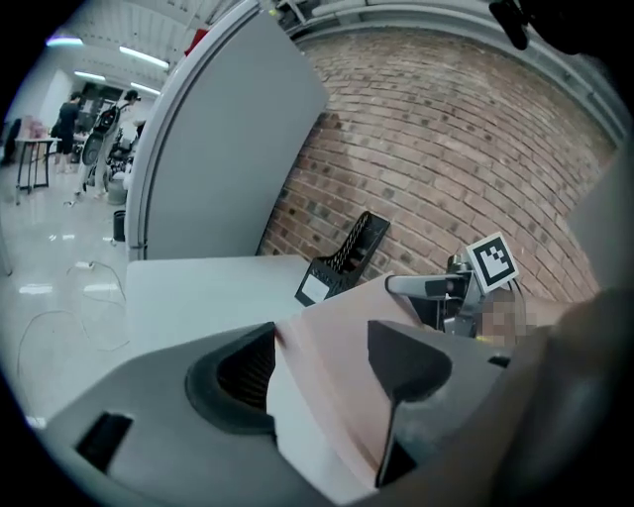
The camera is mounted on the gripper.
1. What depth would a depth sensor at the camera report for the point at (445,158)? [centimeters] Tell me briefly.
Somewhere near 39.3 cm.
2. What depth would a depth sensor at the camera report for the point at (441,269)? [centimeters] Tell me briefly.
Somewhere near 42.7 cm.
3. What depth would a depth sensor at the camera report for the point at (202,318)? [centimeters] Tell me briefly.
Somewhere near 20.6 cm.
